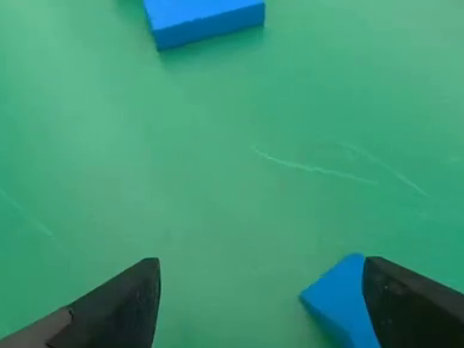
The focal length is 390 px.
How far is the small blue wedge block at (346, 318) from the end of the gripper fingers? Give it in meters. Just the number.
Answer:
0.044
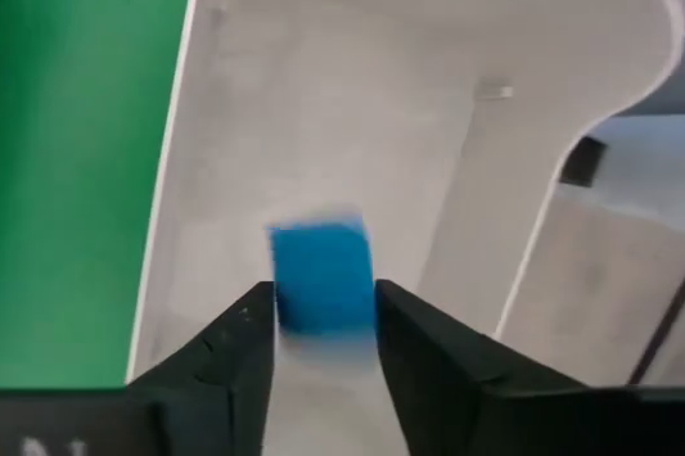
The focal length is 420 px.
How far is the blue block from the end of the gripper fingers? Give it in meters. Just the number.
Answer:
0.017
